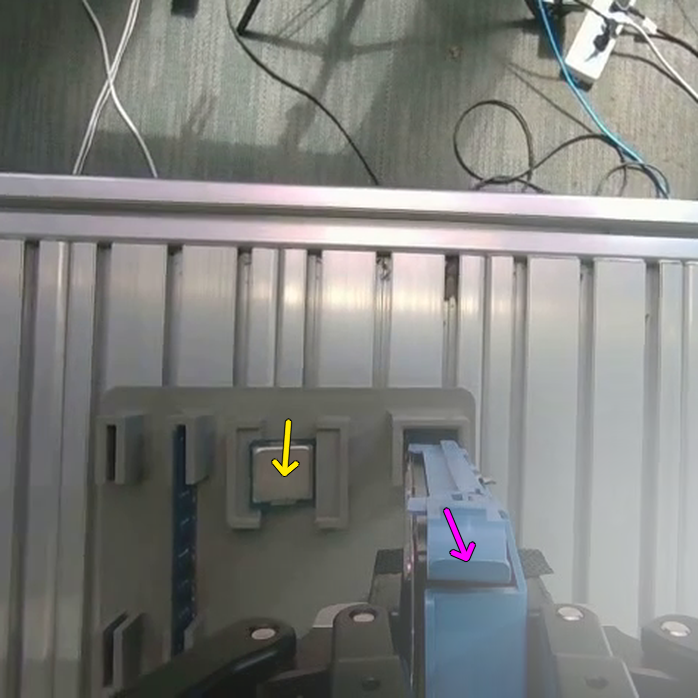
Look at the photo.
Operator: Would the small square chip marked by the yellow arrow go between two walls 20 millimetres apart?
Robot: No.
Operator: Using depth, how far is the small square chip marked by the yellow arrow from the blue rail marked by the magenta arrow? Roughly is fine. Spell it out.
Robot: Two hundred eight millimetres.
